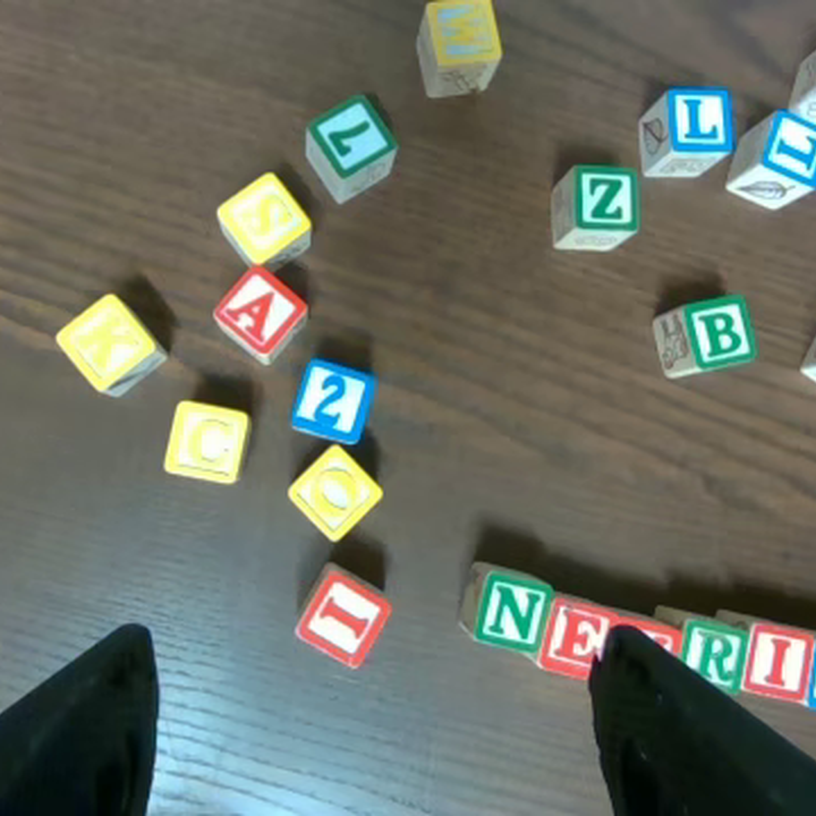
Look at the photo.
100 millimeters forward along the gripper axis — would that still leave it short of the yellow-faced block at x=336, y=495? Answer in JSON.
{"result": true}
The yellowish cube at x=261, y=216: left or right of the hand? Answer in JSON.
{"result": "left"}
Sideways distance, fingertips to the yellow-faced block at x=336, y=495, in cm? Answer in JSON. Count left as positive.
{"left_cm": 1.4}
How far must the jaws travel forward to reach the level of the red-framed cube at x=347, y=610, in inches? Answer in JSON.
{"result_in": 6.5}
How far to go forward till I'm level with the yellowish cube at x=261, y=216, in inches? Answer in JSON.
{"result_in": 9.7}
